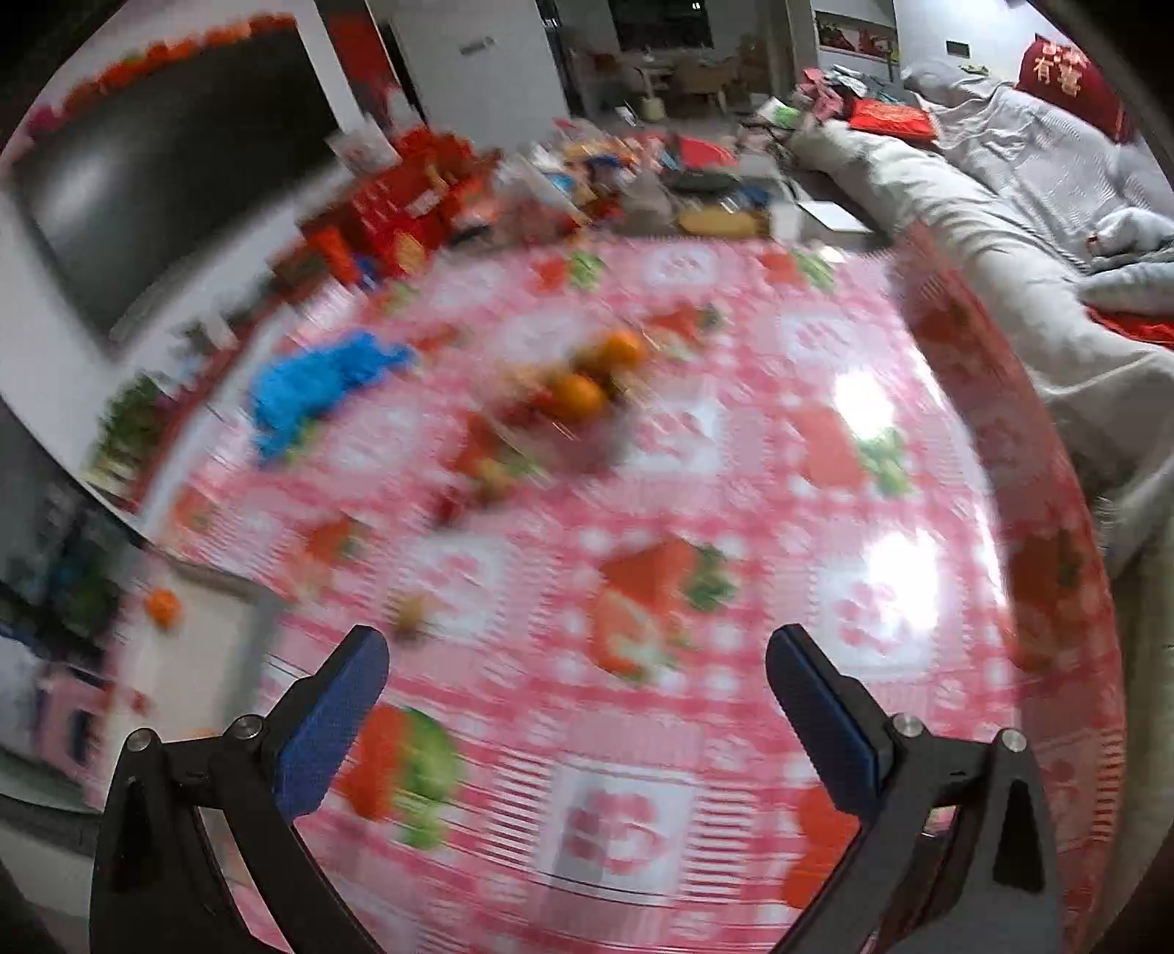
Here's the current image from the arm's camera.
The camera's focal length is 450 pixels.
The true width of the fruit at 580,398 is 0.03 m.
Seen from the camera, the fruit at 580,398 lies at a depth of 0.29 m.
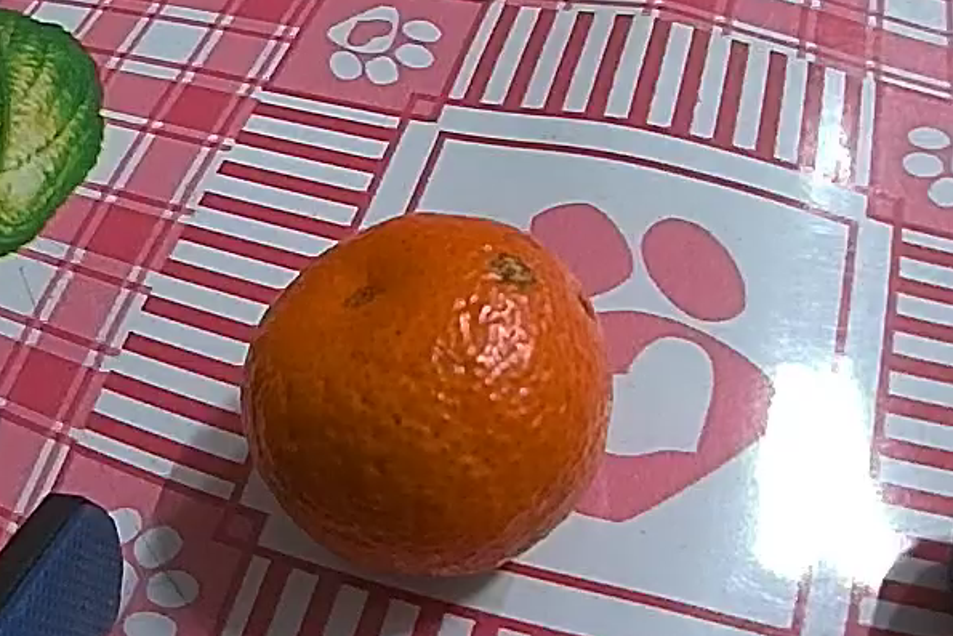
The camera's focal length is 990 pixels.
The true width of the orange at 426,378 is 0.04 m.
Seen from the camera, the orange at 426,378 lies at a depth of 0.09 m.
